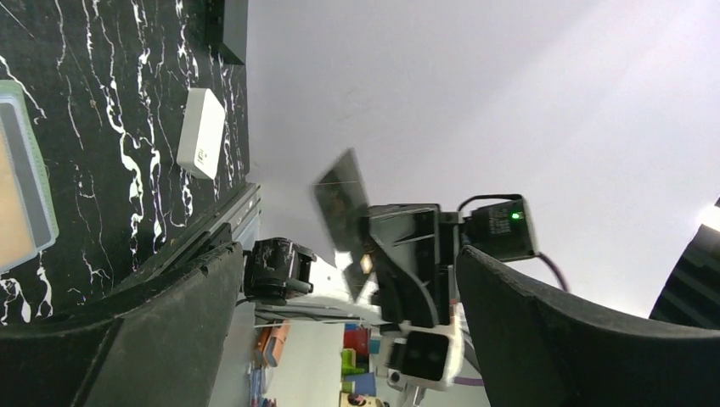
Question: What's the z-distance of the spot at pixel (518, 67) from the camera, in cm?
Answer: Approximately 67.8cm

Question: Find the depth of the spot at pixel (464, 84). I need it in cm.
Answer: Approximately 69.4cm

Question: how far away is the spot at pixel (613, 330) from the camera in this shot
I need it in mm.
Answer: Approximately 61mm

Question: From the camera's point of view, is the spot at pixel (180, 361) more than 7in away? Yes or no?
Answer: No

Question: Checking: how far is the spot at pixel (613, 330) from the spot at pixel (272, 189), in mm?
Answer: Approximately 764mm

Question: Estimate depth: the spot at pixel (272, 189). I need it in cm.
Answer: Approximately 79.1cm

